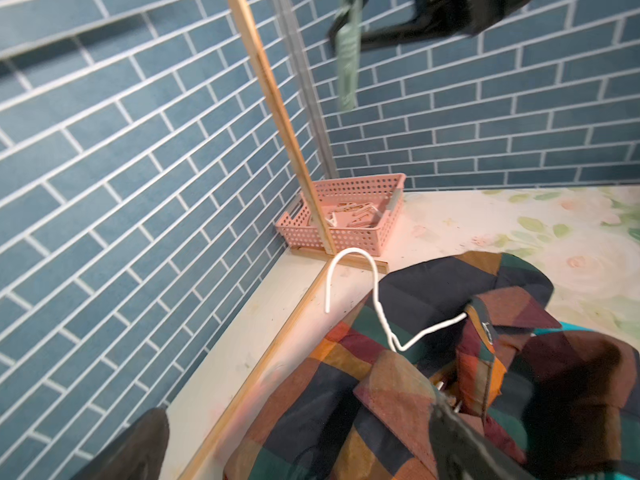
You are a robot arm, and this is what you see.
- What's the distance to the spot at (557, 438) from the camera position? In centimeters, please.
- Around 28.3 centimeters.
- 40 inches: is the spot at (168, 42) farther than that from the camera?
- No.
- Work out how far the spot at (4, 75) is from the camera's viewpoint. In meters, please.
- Its depth is about 0.314 meters.
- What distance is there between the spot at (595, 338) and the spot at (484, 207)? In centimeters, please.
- ~40.1 centimeters
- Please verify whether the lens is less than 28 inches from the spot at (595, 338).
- Yes.
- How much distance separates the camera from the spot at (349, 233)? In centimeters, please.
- Its depth is about 60.2 centimeters.
